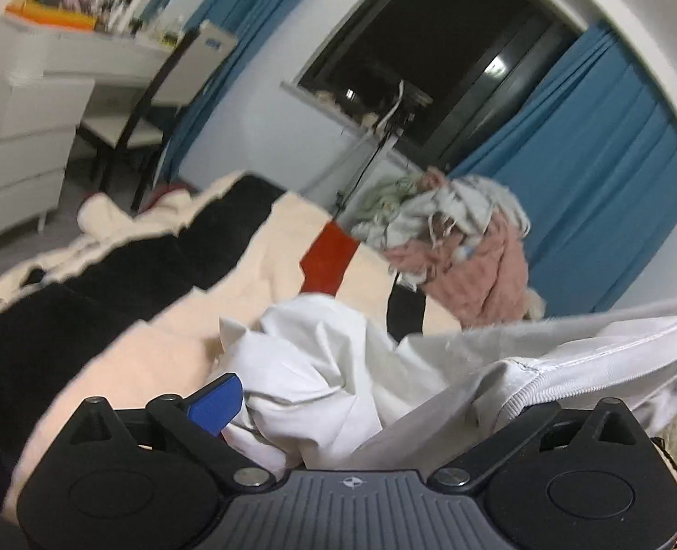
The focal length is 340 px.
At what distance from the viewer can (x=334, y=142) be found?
1745 millimetres

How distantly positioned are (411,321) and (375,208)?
104.4cm

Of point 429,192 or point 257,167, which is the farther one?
point 257,167

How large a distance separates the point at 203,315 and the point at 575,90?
6.856 feet

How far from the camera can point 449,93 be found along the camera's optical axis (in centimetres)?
170.0

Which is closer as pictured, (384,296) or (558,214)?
(384,296)

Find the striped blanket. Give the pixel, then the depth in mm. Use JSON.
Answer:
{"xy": [175, 296], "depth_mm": 327}

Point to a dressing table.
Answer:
(42, 93)

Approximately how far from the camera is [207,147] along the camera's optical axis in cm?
179.3

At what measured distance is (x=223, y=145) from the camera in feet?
5.861

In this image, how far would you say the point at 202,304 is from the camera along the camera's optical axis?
35.3 cm

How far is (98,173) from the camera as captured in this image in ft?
4.471

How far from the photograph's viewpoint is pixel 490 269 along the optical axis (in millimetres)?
1282

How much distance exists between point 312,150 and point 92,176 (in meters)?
1.172

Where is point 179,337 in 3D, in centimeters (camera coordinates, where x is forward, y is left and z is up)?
(29.8, 15.1, -5.6)

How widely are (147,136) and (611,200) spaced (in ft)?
8.244

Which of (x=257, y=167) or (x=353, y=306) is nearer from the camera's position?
(x=353, y=306)

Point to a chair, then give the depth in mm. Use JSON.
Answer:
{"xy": [142, 111], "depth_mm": 975}

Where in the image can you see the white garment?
(321, 355)

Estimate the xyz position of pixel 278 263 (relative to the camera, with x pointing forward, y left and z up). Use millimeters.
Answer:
(522, 92, 19)

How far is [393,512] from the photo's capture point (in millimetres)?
50
